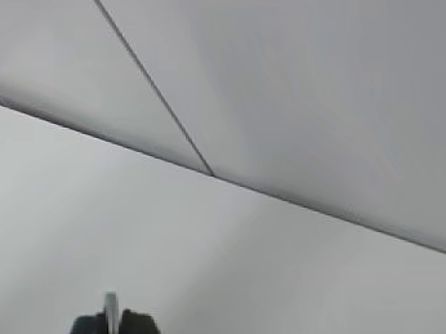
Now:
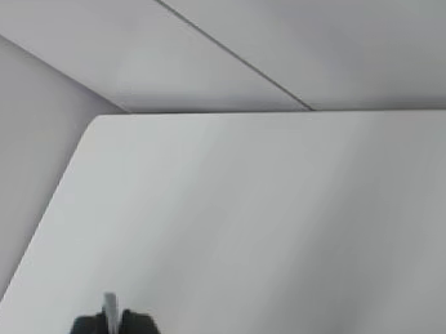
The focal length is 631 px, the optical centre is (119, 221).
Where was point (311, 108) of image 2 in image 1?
[212, 173]
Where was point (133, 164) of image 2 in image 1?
[8, 163]
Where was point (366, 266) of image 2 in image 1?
out of view
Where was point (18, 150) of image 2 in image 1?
out of view
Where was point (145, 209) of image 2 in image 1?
[16, 214]
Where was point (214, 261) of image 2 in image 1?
[91, 289]
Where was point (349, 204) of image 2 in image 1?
[238, 273]
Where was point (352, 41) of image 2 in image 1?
[288, 139]
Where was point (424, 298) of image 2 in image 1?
out of view
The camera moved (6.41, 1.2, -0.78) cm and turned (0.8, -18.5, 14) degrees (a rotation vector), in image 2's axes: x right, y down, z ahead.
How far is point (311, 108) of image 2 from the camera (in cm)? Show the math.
Same point in image 1: (212, 173)
Lens distortion: small
Corrected for the turn = (212, 173) rotated by (-0.8, 18.5, -14) degrees = (421, 127)
Parallax in x = 421 - 311 = 110 px
Pixels from centre = 421 - 119 = 302 px
Depth = (focal length × move right - pixels from centre × move ahead) / parallax = (631 × 6.41 - 302 × (-0.78)) / 110 = (4044.71 - (-235.56)) / 110 = 4280.27 / 110 = 38.9 cm
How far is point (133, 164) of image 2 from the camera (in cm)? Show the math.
Same point in image 1: (8, 163)
Lens distortion: small
Corrected for the turn = (8, 163) rotated by (-0.8, 18.5, -14) degrees = (202, 176)
Parallax in x = 202 - 133 = 69 px
Pixels from centre = 202 - 119 = 83 px
Depth = (focal length × move right - pixels from centre × move ahead) / parallax = (631 × 6.41 - 83 × (-0.78)) / 69 = (4044.71 - (-64.74)) / 69 = 4109.45 / 69 = 59.6 cm
